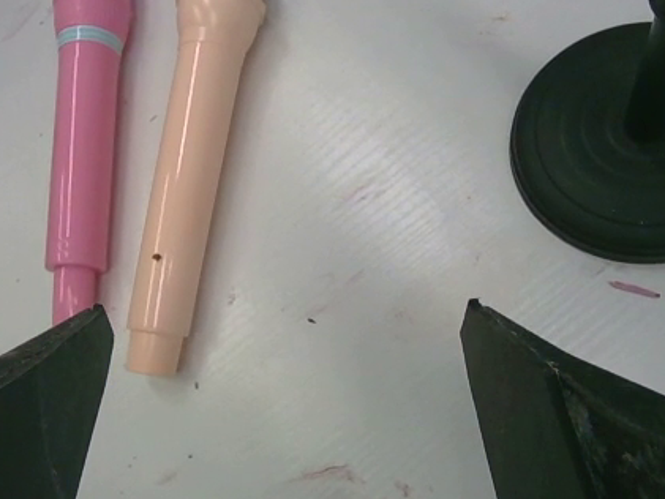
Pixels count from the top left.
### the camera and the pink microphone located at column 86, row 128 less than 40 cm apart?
yes

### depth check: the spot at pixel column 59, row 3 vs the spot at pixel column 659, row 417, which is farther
the spot at pixel column 59, row 3

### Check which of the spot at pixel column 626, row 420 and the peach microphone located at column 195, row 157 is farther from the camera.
the peach microphone located at column 195, row 157

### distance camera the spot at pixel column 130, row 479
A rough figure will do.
about 31 cm

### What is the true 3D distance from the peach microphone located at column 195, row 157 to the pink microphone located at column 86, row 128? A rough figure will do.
about 8 cm

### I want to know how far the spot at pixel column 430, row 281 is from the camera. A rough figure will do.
about 29 cm

